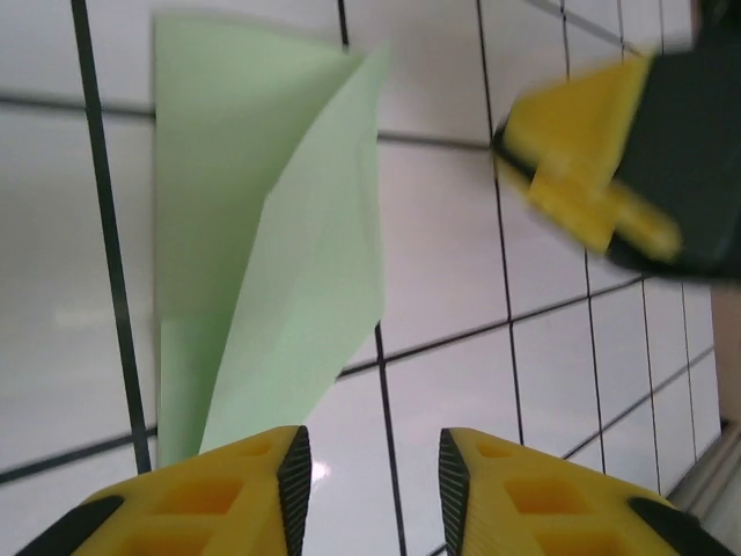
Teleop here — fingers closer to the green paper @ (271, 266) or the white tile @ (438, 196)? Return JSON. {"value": "green paper"}
